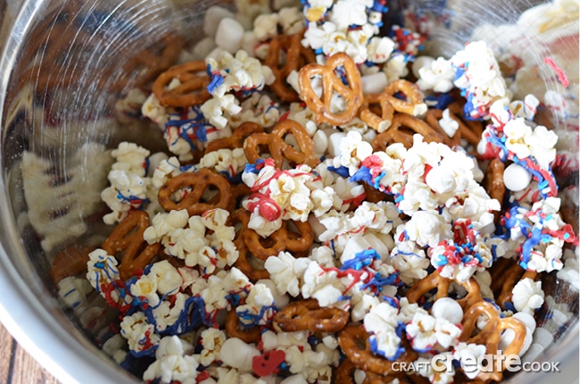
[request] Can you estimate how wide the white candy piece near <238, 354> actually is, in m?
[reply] About 0.016 meters, judging by the image.
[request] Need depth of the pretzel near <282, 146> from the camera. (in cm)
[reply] It's roughly 57.8 centimeters from the lens.
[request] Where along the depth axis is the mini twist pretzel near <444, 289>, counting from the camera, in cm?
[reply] It's about 53.1 centimeters away.
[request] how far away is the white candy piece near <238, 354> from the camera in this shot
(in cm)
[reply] Its depth is about 51.3 centimeters.
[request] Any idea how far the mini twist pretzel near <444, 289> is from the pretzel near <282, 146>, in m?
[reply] They're about 0.138 meters apart.
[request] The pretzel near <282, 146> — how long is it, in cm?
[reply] 4.5 centimeters end to end.
